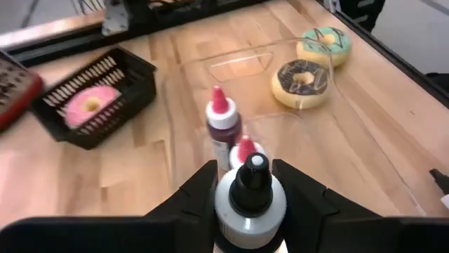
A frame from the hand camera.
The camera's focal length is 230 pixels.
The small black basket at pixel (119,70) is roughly 15 cm across.
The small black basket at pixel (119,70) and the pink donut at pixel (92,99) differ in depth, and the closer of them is the pink donut.
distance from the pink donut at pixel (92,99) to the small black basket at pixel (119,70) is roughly 8 cm
